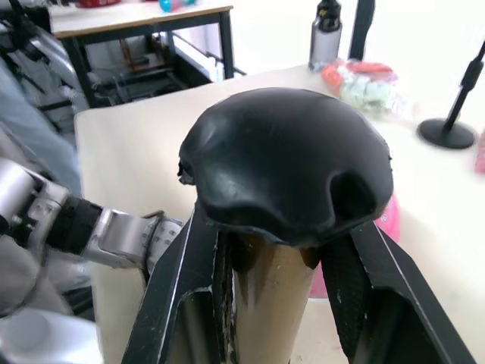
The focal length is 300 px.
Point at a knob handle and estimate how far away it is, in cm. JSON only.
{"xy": [286, 162], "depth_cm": 5.7}
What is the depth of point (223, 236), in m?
0.074
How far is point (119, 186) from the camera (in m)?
0.525
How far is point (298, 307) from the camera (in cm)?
9.4
